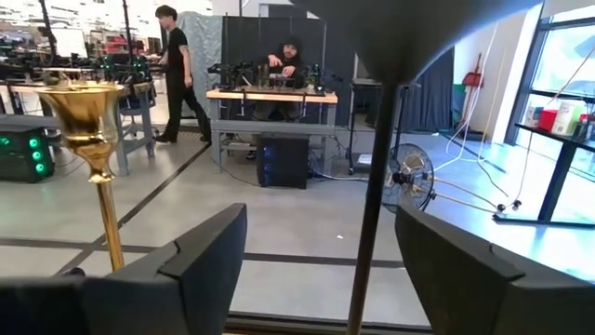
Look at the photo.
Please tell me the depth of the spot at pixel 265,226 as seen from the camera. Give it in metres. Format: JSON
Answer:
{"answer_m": 2.218}
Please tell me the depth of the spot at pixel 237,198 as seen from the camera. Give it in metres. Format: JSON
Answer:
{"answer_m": 2.610}
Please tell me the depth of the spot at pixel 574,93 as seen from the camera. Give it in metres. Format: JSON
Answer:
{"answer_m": 3.489}
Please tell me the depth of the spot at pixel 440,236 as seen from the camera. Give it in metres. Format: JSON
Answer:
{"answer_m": 0.080}
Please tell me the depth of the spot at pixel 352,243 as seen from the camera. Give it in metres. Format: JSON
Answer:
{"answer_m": 2.073}
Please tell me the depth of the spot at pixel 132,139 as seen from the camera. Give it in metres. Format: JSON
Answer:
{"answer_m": 3.344}
